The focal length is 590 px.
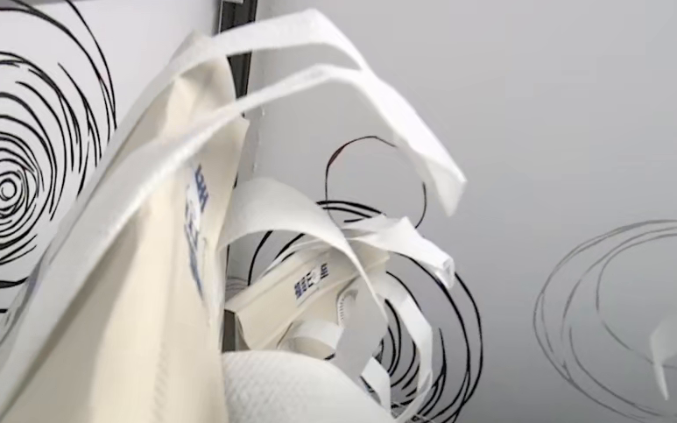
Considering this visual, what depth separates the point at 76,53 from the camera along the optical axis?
53.0 centimetres

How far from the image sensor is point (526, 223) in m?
0.653

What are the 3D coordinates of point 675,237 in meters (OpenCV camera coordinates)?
(0.282, 0.030, 0.605)

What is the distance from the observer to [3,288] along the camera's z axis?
1.656 feet

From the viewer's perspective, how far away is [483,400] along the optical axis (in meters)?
0.718

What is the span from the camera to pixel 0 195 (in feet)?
1.579

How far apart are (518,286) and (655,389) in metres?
0.150

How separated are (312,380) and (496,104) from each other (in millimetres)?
550

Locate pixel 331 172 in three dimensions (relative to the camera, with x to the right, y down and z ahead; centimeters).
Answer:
(-1.5, -3.9, 72.9)

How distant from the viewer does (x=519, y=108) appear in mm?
632

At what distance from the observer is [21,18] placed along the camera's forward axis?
1.524 feet

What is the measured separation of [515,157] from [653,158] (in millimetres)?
107

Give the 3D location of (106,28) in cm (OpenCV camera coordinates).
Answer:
(-22.2, -16.3, 55.6)

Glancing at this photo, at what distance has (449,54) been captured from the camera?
646 millimetres

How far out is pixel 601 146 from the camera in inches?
24.08
